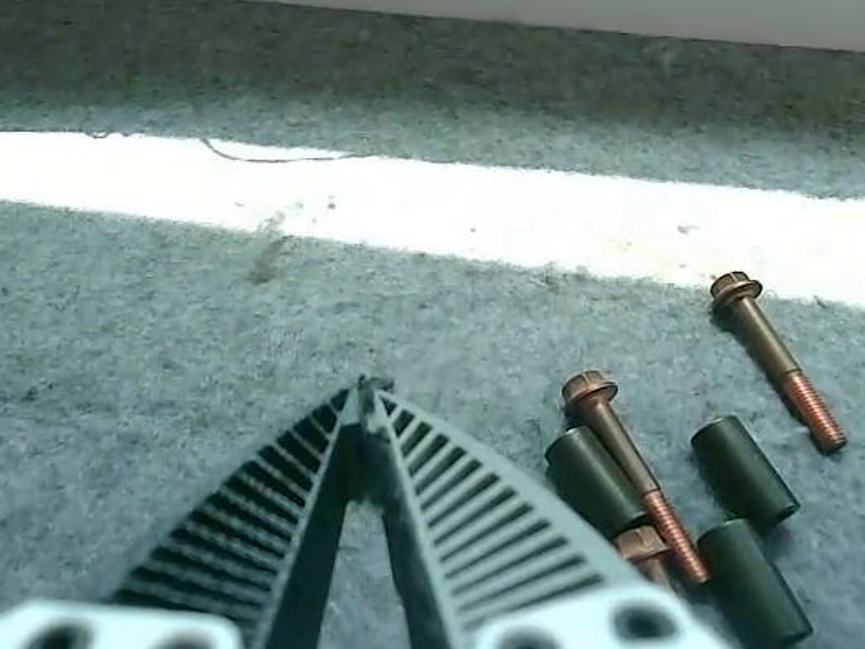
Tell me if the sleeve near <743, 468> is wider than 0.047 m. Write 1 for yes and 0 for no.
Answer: 0
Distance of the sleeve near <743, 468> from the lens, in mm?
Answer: 238 mm
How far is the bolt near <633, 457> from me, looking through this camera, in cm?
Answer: 24.3 cm
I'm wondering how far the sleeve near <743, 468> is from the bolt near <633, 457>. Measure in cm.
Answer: 3.4 cm
